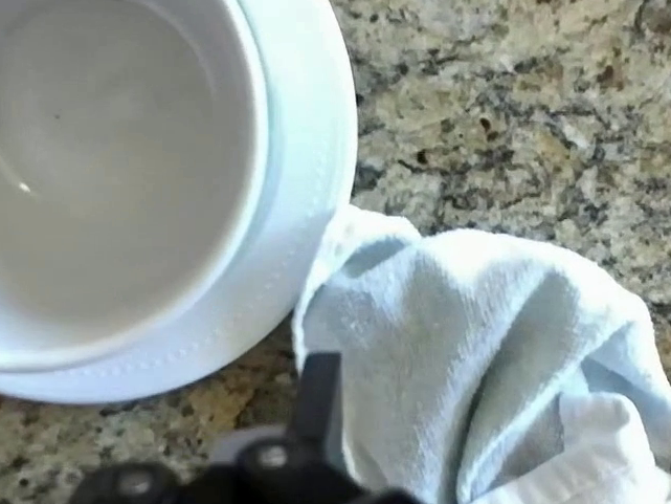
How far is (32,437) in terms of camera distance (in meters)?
0.29

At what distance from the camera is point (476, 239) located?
0.824ft

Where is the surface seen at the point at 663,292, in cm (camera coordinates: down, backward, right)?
(1.5, -27.8, 12.3)

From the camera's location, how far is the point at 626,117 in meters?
0.27

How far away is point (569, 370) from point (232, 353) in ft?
0.38

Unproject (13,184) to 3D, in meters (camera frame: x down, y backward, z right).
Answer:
(-0.021, -0.254, -0.101)

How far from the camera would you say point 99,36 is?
0.815 ft

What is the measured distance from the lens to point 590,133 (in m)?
0.27

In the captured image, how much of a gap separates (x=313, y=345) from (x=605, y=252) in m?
0.11

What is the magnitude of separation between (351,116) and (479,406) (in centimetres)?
10.4

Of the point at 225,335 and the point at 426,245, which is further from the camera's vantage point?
the point at 225,335

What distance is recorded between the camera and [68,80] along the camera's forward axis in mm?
251

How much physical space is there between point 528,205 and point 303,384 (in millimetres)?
157

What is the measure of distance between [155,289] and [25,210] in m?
0.08

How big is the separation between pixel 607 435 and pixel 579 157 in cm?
9.7

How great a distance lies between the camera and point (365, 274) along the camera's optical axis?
0.813 ft

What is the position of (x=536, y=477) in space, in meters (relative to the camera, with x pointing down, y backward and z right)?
(0.074, -0.245, 0.066)

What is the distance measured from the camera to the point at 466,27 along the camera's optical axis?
10.27 inches

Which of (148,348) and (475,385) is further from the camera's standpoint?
(148,348)

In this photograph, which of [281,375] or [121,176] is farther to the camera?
[281,375]

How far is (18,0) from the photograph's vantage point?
9.40 inches
